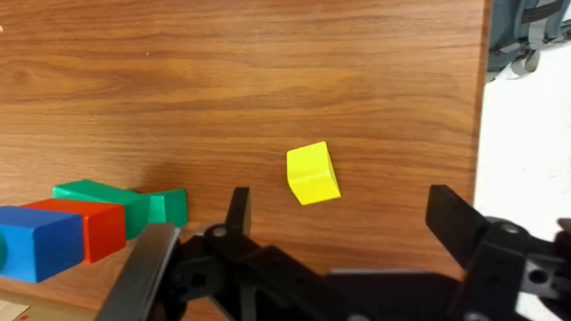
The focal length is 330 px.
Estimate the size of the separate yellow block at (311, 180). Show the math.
Physical span ≈ 4.2 cm
Edge pixels: (302, 146), (318, 202)
Span in the image = √((318 - 302)² + (202 - 146)²) = 58 px
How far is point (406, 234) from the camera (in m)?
0.23
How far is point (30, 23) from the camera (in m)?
0.30
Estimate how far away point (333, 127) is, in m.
0.24
